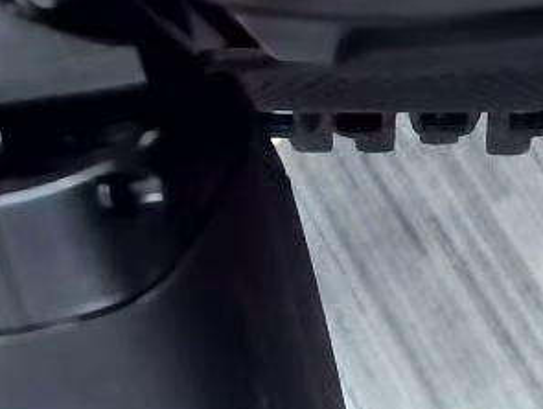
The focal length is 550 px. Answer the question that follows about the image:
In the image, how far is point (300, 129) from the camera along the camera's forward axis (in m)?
0.105

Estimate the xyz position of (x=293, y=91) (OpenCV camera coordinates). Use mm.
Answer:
(3, -15, 76)

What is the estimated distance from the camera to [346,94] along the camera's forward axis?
77mm

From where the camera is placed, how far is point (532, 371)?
557 mm

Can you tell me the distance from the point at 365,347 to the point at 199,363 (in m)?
0.637

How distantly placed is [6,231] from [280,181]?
0.030 m

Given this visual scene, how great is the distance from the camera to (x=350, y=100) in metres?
0.080

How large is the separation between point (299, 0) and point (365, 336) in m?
0.638

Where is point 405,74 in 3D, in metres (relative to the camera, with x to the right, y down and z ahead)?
(0.016, -0.015, 0.065)

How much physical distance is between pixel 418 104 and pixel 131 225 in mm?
51

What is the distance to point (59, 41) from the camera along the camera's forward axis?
2.18 inches

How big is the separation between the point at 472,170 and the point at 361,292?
19.4 cm

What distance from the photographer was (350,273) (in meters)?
0.670

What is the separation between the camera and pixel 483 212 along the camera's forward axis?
1.964ft

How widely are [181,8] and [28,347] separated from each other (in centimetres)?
3.2

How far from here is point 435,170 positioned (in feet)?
2.065

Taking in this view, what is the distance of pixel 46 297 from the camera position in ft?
0.146

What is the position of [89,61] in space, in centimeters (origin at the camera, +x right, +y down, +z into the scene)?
(-1.6, -1.3, 5.5)
